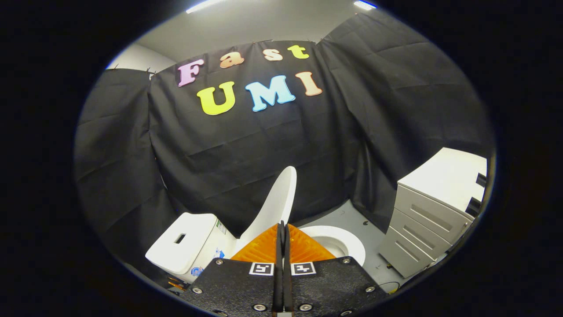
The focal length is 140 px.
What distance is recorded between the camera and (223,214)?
107.2 cm

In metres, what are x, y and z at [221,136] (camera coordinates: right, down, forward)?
(-0.514, -0.257, 1.049)

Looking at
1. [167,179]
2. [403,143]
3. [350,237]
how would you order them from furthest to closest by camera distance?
[167,179] → [403,143] → [350,237]

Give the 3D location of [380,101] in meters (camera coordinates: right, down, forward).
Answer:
(0.667, -0.508, 0.764)

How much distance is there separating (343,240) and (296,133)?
3.202 ft

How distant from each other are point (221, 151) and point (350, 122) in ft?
3.638

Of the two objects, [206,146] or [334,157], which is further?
[334,157]

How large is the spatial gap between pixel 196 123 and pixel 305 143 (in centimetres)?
94.3

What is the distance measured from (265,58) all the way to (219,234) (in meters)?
1.655

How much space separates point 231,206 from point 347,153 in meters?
1.131

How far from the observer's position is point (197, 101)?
0.976 metres

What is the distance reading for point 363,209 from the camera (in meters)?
1.025

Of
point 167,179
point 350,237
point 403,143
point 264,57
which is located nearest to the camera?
point 350,237

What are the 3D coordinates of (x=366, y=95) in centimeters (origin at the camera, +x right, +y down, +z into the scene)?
(61.3, -60.3, 85.5)

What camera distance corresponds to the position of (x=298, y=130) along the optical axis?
1.158m

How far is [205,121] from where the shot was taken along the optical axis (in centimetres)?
101.0

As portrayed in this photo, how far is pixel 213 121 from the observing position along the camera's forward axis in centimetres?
102.9

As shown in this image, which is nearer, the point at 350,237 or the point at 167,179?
the point at 350,237

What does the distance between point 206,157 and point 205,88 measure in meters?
0.736

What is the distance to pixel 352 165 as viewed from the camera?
1.213m

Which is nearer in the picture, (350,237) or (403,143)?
(350,237)

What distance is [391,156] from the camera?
0.790 meters

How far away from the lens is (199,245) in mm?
293
